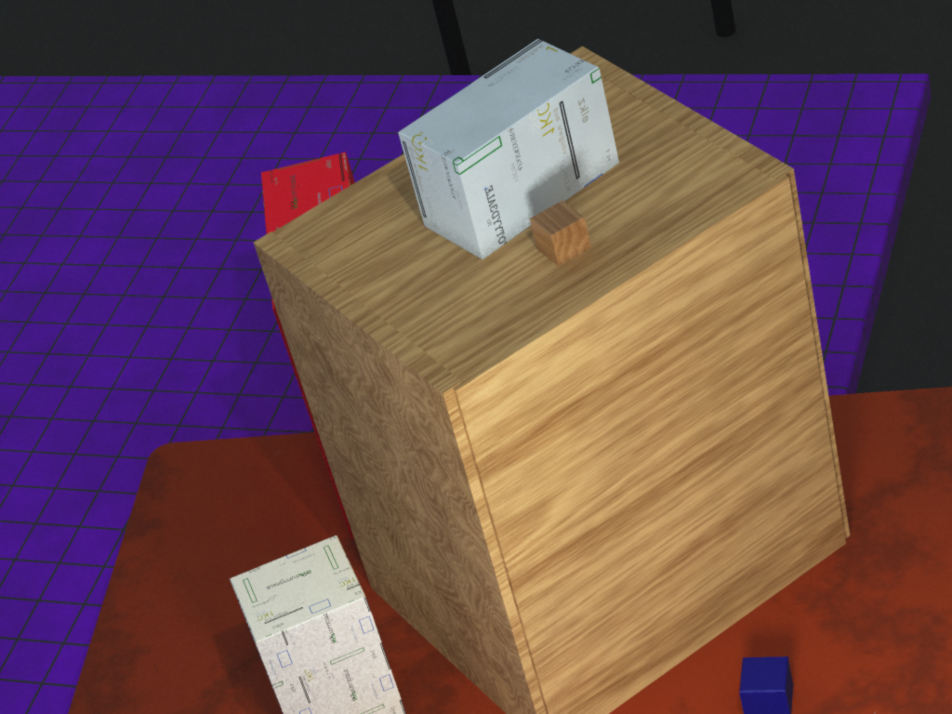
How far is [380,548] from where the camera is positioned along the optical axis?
5.613 feet

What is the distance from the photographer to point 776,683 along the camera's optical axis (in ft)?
5.245

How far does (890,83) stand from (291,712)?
0.845 meters

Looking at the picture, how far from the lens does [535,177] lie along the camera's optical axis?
4.966ft

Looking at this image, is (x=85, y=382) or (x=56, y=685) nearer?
(x=56, y=685)

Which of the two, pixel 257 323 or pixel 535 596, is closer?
pixel 535 596

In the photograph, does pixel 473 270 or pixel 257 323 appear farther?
pixel 257 323

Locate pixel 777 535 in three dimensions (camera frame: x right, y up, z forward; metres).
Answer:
(0.208, -0.123, 1.671)

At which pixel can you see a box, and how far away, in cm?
[509,147], 148.8 cm

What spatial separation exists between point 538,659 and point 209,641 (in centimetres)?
31.0

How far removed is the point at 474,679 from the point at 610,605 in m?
0.140

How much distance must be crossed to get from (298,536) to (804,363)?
0.447 metres

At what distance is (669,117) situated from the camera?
158.6 centimetres

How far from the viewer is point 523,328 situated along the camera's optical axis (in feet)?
4.773

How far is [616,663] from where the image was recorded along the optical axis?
1.630m

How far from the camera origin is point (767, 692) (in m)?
1.596

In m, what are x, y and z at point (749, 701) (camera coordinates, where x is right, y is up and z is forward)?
(0.181, -0.228, 1.605)

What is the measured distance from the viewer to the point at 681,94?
2180mm

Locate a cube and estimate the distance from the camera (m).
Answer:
(560, 232), 1.479 m
